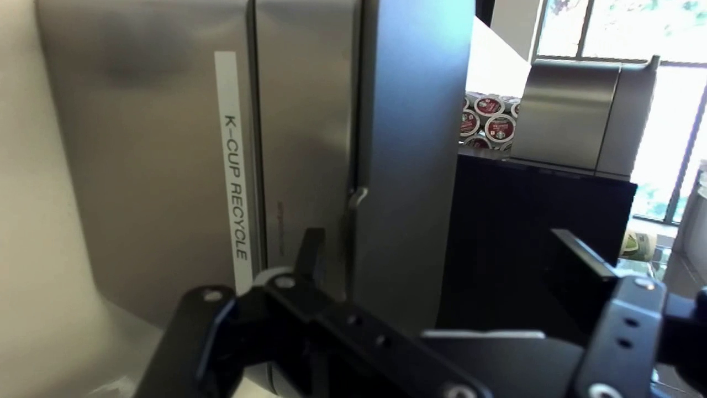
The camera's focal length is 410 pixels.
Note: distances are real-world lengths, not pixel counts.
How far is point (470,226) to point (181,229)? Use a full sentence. Measured point to point, point (470,226) and point (181,229) are 30.2 centimetres apart.
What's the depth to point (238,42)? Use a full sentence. As far as I can tell, point (238,42) is 16.2 centimetres from the camera.
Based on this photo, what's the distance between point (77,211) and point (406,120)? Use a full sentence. The direct distance between point (77,211) and point (406,120) works out to 23.1 centimetres.
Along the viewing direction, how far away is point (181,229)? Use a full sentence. The distance from the camera to point (181,229) is 22.3 centimetres.
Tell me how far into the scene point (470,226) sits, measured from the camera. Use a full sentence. The z-distance from the camera to point (470,226) is 43.1 centimetres.
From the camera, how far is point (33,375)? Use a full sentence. Seen from the camera, point (33,375) lies at a depth of 26.6 centimetres.
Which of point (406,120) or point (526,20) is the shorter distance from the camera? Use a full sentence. Checking point (406,120) against point (526,20), the one with less depth is point (406,120).
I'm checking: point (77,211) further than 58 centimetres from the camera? no
